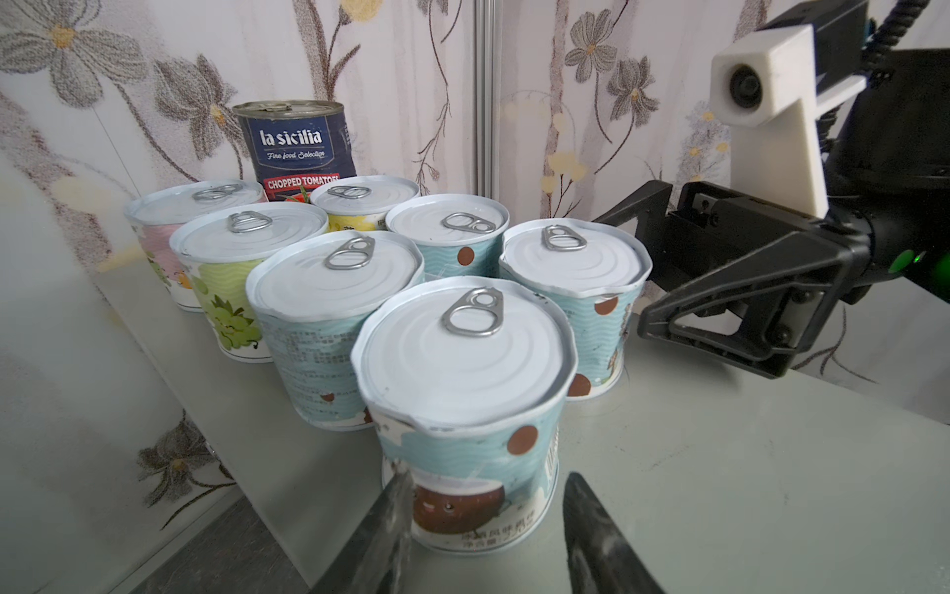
Say how the jaws should travel, in their own frame, to arrive at the pink can at pixel (x=166, y=209). [cm] Answer in JSON. Use signs: + is right and up and forward. Answer: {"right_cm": -19.7, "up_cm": 3.9, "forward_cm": 14.7}
To center the white-lidded can at pixel (x=318, y=287) on the gripper's axis, what sideways and vertical motion is required? [cm] Answer in JSON. Count right and up as positive. Answer: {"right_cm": -6.8, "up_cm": 2.8}
What forward advance puts the fingertips level with the white-lidded can at pixel (x=318, y=287)? [cm] Answer in JSON. Answer: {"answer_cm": 6.4}
